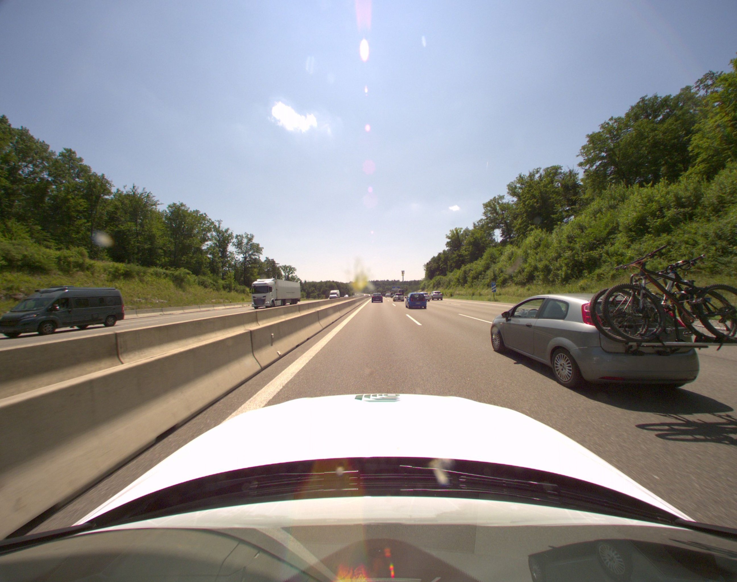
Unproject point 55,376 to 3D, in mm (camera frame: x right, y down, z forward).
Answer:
(-4810, 1306, 4169)

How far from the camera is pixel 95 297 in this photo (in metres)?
17.5

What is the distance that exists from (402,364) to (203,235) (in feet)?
282

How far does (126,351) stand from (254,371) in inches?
104

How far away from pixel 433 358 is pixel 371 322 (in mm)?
7999

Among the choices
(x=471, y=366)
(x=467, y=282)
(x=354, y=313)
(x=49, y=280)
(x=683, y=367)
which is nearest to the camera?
(x=683, y=367)

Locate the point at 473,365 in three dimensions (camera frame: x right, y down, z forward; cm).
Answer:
(204, 152, 561)

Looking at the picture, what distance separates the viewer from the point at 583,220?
111 feet

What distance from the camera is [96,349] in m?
4.80

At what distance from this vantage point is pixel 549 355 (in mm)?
4789

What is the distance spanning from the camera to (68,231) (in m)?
46.6

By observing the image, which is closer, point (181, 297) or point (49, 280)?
point (49, 280)

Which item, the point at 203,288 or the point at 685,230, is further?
the point at 203,288

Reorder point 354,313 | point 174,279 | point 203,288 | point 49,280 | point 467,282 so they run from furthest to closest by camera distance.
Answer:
point 467,282, point 203,288, point 174,279, point 49,280, point 354,313

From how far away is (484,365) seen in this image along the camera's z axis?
5551mm

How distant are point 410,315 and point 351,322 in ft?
17.4

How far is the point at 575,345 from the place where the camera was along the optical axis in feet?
13.4

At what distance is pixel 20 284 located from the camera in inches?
1044

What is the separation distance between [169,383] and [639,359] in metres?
5.44

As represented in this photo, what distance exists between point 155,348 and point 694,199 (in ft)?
122

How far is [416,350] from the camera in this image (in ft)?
23.3

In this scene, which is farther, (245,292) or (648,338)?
(245,292)

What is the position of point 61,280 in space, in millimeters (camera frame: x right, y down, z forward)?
(-34434, -932, 30452)
